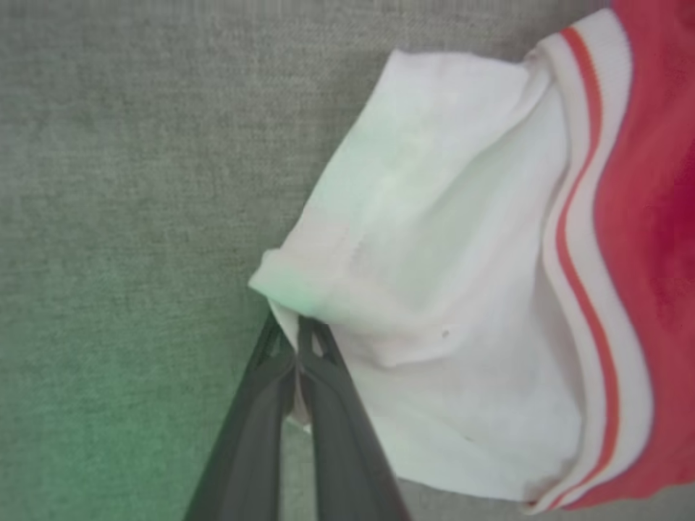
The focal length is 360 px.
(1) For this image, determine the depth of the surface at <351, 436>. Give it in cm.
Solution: Around 6 centimeters.
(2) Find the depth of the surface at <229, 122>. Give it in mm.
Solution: It's 96 millimeters away.
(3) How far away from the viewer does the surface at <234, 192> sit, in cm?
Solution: 10 centimeters.
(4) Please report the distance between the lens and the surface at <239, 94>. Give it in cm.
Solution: About 10 centimeters from the camera.
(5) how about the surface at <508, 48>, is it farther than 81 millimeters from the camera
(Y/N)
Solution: Y
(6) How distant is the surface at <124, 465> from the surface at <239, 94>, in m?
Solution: roughly 0.12 meters
